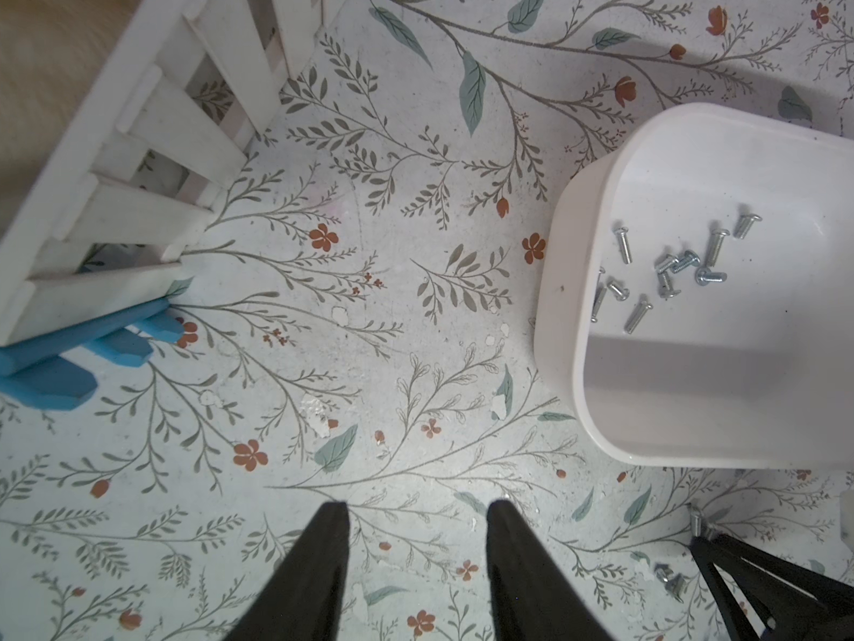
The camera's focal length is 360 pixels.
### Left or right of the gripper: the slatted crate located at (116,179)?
left

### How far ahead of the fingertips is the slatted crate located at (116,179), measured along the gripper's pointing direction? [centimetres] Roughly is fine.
5 cm

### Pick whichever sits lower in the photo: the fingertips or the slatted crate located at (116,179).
the fingertips

